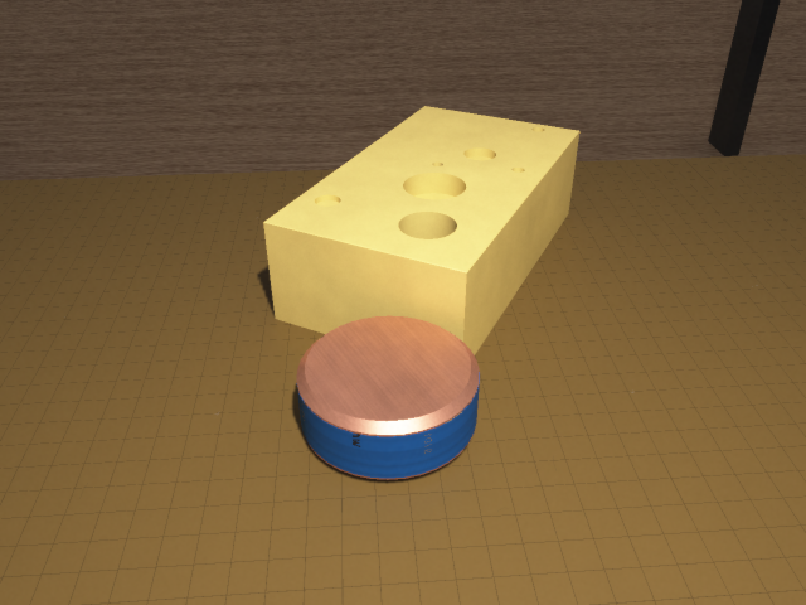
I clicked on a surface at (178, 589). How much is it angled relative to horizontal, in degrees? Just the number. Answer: 0
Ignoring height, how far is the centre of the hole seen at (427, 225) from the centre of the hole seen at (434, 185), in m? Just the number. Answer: 0.05
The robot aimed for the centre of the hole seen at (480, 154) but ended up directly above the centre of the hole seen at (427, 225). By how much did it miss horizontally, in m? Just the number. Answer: 0.10
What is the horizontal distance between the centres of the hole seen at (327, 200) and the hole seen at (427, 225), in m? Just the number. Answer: 0.06
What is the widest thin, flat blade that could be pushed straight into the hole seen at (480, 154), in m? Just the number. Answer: 0.02
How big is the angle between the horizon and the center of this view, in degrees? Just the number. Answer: 34
